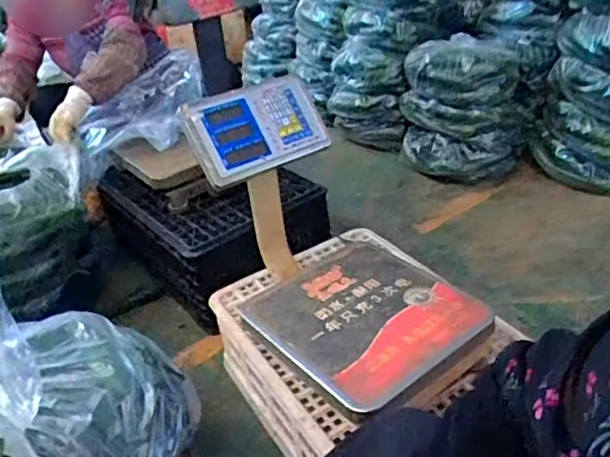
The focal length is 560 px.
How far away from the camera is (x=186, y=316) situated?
141.6 cm

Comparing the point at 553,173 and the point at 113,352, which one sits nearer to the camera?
the point at 113,352

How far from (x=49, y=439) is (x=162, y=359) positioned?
0.209m

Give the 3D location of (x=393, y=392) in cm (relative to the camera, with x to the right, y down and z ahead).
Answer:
(12.4, 23.1, 78.2)

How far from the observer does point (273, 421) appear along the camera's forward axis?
104.5 cm

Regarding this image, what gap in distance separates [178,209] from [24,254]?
345mm

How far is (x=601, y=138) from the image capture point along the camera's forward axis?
161.9cm

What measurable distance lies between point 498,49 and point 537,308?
100.2cm

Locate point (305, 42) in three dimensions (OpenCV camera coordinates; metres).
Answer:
(0.004, -0.723, 2.185)

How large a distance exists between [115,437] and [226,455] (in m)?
0.349

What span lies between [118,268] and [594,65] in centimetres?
148.4

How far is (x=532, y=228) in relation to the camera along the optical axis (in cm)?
155.9

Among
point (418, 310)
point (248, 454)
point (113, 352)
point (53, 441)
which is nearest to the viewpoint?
point (53, 441)

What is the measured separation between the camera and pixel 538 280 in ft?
4.502

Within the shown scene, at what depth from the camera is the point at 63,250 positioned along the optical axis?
4.149ft

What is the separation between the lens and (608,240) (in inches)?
57.80

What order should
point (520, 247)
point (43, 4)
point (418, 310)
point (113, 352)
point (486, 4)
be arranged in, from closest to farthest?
point (113, 352), point (418, 310), point (520, 247), point (43, 4), point (486, 4)

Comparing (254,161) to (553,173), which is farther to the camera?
(553,173)

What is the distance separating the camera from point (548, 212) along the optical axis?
1.621 meters

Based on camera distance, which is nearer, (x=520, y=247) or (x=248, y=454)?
(x=248, y=454)

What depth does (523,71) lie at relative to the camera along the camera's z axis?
181.8cm

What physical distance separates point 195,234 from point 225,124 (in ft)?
1.298

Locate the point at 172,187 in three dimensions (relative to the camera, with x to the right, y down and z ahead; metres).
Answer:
(-0.302, -0.093, 1.309)
